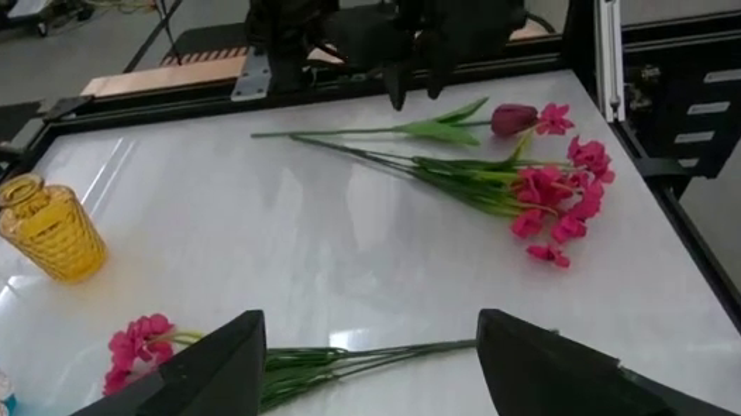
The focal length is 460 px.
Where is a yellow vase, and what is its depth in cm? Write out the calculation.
Pixel: (45, 224)
Edge pixels: (26, 254), (75, 196)
Apparent span = √((75 − 26)² + (254 − 196)²) = 76 px
Physical span ≈ 7.1 cm
Depth = focal length × physical span / apparent span = 460 × 7.1 / 76 = 43.0 cm
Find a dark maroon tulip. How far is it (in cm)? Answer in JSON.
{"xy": [514, 117], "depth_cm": 47.7}
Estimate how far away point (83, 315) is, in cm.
43.8
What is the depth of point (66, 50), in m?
3.34
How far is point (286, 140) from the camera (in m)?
0.58
